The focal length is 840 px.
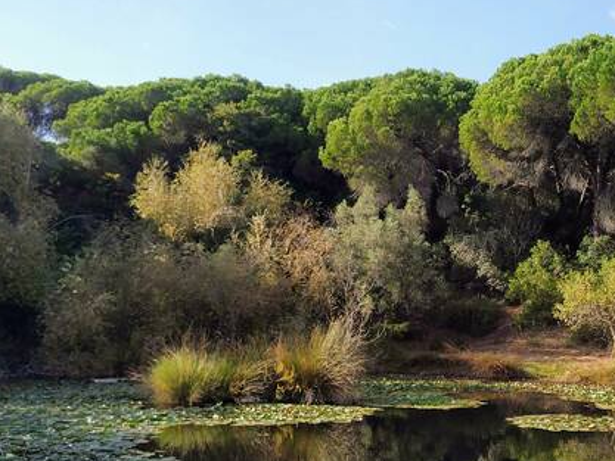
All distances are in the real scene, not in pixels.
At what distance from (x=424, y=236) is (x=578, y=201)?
19.6 feet

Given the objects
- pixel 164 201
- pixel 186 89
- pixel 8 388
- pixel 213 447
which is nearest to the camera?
pixel 213 447

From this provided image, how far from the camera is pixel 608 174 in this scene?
2604 centimetres

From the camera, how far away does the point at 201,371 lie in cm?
1490

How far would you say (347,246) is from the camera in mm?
22747

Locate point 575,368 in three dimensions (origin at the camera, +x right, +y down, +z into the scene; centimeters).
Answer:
(643, 333, 1951)

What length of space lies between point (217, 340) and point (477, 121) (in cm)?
1174

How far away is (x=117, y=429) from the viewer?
12.5 m

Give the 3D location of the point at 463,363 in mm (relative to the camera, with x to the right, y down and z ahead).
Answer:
(4043, 3437, 21358)

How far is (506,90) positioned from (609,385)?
11.0m

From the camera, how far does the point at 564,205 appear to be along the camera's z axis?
28.7 meters

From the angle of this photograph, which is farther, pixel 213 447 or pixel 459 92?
pixel 459 92

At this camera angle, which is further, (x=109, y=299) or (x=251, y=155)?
(x=251, y=155)

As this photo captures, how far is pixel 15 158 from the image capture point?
83.2 feet

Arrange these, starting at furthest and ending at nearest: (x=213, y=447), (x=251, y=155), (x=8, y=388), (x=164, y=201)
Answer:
(x=251, y=155) > (x=164, y=201) > (x=8, y=388) > (x=213, y=447)

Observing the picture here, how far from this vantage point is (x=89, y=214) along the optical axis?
29676mm

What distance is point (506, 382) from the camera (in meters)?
19.7

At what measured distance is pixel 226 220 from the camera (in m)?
23.7

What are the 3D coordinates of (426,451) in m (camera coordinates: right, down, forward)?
(1.62, 3.01, 11.22)

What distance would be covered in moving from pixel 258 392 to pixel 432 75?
726 inches

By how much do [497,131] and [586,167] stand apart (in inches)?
140

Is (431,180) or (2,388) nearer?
(2,388)

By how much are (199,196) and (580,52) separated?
1267cm
